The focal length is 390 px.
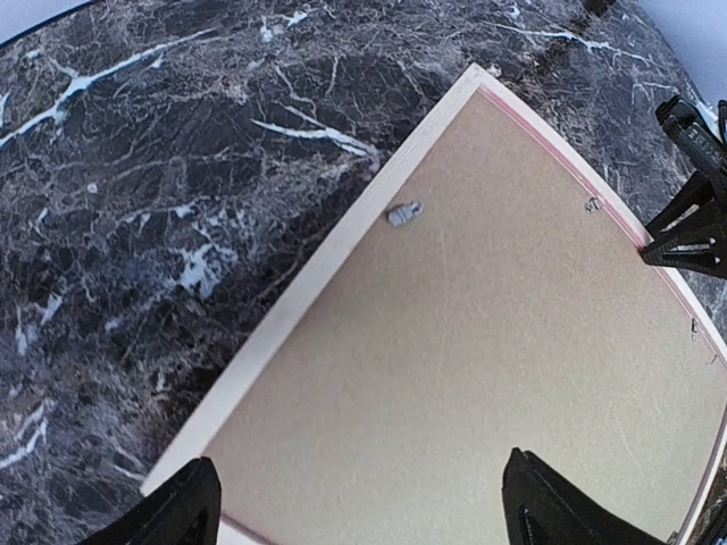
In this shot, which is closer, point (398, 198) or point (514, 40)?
point (398, 198)

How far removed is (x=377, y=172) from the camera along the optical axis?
22.7 centimetres

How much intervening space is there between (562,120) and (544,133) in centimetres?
4.4

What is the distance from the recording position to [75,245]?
180 mm

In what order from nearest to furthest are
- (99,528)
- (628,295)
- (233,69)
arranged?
(99,528) → (233,69) → (628,295)

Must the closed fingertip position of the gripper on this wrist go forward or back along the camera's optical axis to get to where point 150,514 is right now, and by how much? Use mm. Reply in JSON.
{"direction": "back", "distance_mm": 32}

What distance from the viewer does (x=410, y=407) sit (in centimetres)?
19.6

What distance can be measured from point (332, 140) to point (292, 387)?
0.470 ft

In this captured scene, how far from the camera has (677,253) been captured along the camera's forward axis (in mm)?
234

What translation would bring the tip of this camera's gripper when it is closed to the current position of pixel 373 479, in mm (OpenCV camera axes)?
(8, 53, 92)

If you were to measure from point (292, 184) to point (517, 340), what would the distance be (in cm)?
16.0

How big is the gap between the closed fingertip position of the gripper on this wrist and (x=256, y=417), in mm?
100

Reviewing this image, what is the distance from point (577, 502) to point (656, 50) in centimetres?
61.2

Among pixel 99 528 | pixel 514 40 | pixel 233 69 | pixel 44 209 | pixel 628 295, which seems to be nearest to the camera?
pixel 99 528

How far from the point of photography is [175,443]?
0.543ft

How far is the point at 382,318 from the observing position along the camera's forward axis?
20.3 cm

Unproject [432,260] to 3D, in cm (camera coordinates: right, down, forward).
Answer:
(4.4, -0.8, 21.5)

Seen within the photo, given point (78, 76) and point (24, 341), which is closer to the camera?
point (24, 341)

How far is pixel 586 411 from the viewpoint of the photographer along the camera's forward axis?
0.220 m

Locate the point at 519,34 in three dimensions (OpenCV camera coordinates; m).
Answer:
(0.153, -0.221, 0.290)

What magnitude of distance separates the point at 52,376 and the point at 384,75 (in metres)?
0.279

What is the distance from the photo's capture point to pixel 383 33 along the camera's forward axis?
25.2 cm

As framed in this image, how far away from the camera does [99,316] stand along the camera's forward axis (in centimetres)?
17.7

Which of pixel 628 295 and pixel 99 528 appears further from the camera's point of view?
pixel 628 295

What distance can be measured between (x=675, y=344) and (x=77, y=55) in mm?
524

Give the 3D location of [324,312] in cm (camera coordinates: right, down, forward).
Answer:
(-1.5, 2.0, 19.7)

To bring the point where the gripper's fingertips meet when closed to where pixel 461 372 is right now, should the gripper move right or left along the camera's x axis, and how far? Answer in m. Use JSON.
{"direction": "right", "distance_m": 0.057}
